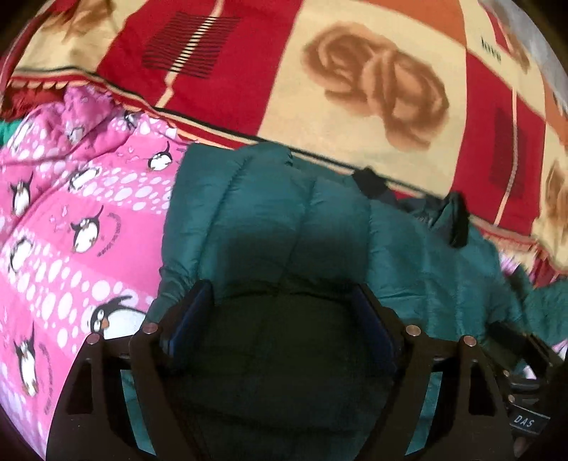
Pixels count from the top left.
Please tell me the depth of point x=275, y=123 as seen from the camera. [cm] approx. 24.4 cm
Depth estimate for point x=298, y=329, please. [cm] approx. 9.4 cm
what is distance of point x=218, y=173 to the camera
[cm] approx. 13.7 cm
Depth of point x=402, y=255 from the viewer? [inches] approx. 4.9 in
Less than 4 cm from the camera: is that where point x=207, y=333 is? no
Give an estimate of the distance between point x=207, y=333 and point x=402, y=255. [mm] approx. 122 mm
